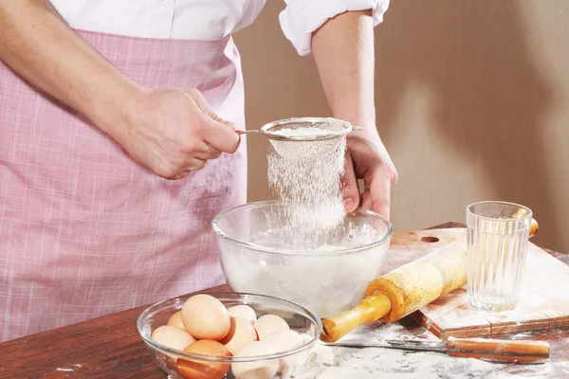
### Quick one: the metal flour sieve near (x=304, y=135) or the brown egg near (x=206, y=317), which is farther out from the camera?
The metal flour sieve

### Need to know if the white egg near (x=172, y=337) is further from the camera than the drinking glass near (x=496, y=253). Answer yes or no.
No

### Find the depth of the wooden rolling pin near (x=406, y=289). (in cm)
Approximately 129.2 cm

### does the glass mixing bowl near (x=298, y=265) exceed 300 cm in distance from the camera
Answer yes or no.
No

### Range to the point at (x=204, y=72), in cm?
Approximately 159.1 cm

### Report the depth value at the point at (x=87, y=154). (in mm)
Approximately 1531 mm

